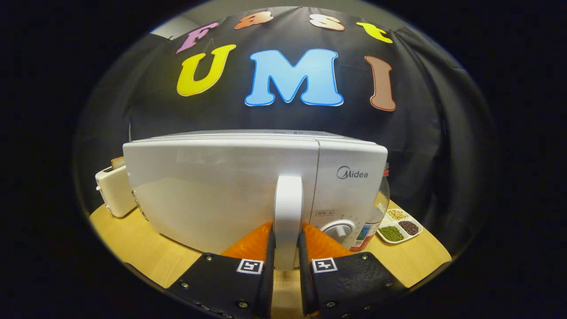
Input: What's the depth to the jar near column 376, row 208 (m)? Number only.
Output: 0.167
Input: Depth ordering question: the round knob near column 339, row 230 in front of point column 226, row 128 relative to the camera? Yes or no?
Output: yes
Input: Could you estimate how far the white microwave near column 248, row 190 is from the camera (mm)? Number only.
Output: 122
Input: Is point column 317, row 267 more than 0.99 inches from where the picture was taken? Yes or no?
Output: yes
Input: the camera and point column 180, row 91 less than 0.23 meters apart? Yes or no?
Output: no
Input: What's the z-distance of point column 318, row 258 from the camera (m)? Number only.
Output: 0.075
